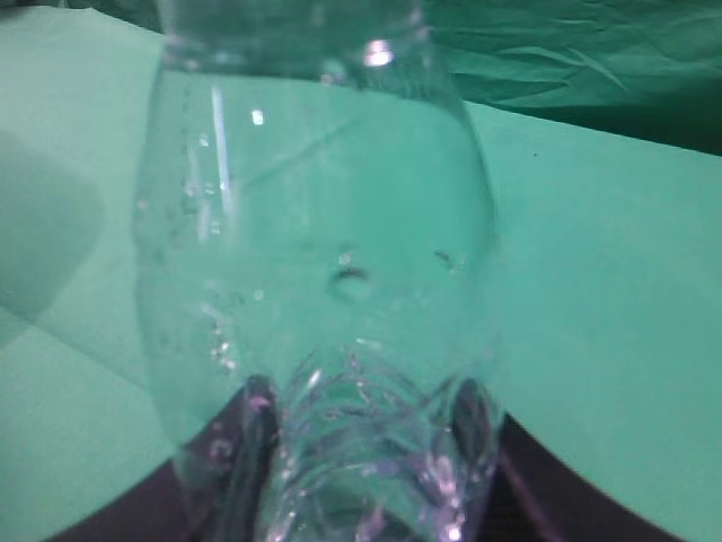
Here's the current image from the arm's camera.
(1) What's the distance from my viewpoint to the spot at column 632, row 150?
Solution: I'd say 374 millimetres.
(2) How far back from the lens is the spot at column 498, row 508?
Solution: Looks like 83 millimetres.
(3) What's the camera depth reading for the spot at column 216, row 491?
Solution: It's 76 millimetres away.
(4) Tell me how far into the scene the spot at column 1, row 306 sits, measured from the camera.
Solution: Maybe 245 millimetres.
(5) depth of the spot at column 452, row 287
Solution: The depth is 265 millimetres.
